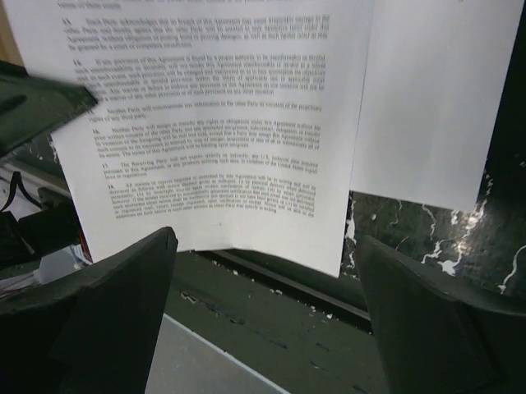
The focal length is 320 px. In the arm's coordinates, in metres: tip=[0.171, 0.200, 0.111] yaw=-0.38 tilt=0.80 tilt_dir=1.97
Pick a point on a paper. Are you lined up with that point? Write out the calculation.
Paper: pixel (218, 139)
Where the gripper would land if lowered straight down: (344, 191)
Error right in the image ≈ -0.099 m
Error up in the image ≈ 0.030 m
Image right, in the arm's axes = (cos(yaw), sin(yaw)) = (cos(-0.38), sin(-0.38)) = (0.929, -0.371)
Image up, in the arm's axes = (-sin(yaw), cos(yaw)) = (0.371, 0.929)
Move = error right * image right + error up * image up = -0.099 * (0.929, -0.371) + 0.030 * (0.371, 0.929) = (-0.081, 0.065) m
New position = tip + move = (0.171, 0.200) + (-0.081, 0.065) = (0.090, 0.265) m
Length of the move = sqrt((-0.081)^2 + 0.065^2) = 0.104 m
Lined up (within 0.02 m)? 0.104 >= 0.02, so no
